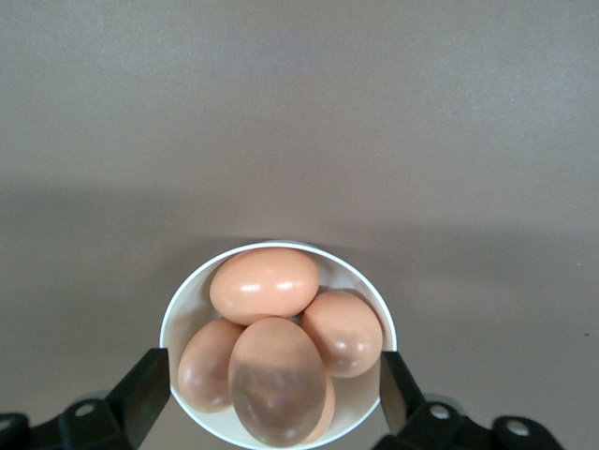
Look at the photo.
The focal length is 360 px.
the orange-brown egg located at (260, 283) lateral offset from jaws = Left: 1.0 cm
the bowl located at (190, 309) lateral offset from jaws = Left: 5.0 cm
gripper-frame vertical shift to the orange-brown egg located at (260, 283) = Up: 2.8 cm
vertical end effector jog to the bowl located at (190, 309) in wrist frame = Up: 1.0 cm
the orange-brown egg located at (260, 283) depth along approach from the gripper tips = 2.6 cm
sensor-to-bowl located at (190, 309) distance = 19.8 cm
